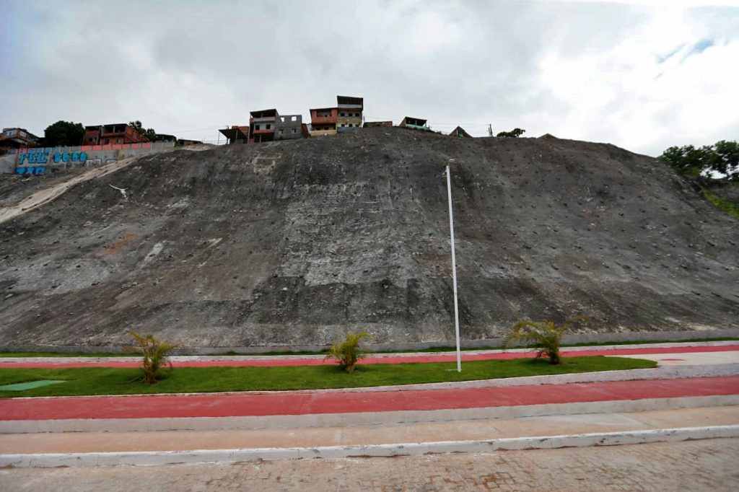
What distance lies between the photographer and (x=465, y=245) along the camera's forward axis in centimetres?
2656

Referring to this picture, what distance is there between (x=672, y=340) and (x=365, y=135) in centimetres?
3199

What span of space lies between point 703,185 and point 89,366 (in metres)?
51.0

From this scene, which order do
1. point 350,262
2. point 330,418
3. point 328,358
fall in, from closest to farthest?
point 330,418, point 328,358, point 350,262

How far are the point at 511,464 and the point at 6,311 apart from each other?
2929 cm

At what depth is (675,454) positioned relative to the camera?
5.83 metres

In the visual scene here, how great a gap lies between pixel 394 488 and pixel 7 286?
31495 mm

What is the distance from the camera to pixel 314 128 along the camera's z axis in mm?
56688

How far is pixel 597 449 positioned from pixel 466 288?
633 inches

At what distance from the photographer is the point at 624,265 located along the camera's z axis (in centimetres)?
2566

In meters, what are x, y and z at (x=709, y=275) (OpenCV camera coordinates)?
(22.17, 1.96, 25.25)

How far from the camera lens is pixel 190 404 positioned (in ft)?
29.4

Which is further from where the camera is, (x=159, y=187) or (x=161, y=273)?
(x=159, y=187)

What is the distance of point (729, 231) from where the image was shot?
30.2 metres

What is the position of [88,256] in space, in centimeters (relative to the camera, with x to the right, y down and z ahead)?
(-2016, 75, 2773)

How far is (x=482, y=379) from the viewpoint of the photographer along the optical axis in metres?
10.5

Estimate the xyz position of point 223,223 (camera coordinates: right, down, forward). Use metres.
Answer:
(-11.76, -1.77, 31.12)

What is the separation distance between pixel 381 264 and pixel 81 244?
23065 millimetres

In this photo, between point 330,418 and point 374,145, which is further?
point 374,145

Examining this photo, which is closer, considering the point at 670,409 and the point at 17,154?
the point at 670,409

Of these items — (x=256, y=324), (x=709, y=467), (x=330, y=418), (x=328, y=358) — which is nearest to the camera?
(x=709, y=467)

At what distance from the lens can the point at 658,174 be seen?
3772cm

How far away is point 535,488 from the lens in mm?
4859
